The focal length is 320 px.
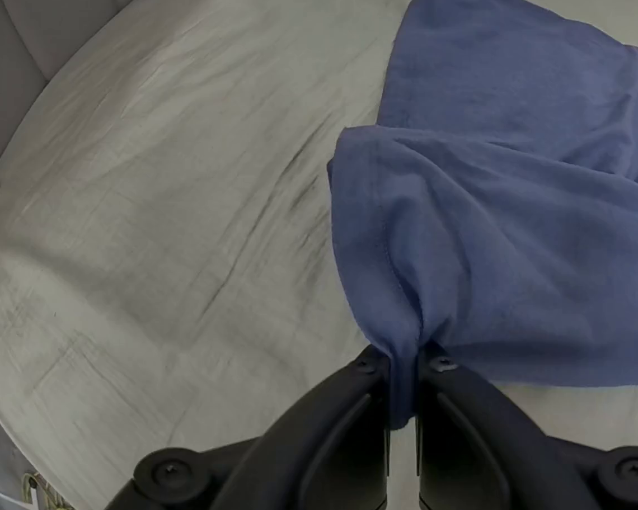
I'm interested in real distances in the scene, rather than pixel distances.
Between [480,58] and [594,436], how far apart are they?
0.905 feet

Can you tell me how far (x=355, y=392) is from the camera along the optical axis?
8.2 cm

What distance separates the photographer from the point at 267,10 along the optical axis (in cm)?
25.6

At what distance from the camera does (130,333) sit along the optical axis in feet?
0.524

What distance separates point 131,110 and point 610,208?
357 mm

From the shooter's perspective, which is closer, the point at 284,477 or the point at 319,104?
the point at 284,477

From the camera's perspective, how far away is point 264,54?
0.226 m

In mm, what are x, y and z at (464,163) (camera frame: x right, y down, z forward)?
(78, -50, 155)

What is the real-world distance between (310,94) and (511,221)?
15.5cm

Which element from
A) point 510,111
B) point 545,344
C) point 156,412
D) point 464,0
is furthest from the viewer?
point 464,0

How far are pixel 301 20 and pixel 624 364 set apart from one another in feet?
1.157

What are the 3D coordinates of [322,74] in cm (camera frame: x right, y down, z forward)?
(-0.3, -13.0, 20.7)

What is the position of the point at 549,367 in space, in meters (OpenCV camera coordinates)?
(0.102, 0.057, 0.115)

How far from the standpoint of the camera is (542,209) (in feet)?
0.443

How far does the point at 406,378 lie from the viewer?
0.324 ft

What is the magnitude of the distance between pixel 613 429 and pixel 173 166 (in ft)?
0.996

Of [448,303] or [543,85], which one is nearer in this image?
[448,303]

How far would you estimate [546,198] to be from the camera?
13.6cm

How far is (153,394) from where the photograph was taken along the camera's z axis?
146 millimetres

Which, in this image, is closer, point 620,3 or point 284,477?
point 284,477

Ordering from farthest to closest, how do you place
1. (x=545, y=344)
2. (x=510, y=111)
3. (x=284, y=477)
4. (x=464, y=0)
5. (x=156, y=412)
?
(x=464, y=0), (x=510, y=111), (x=156, y=412), (x=545, y=344), (x=284, y=477)

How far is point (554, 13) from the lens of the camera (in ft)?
0.697

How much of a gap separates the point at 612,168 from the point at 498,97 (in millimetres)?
97
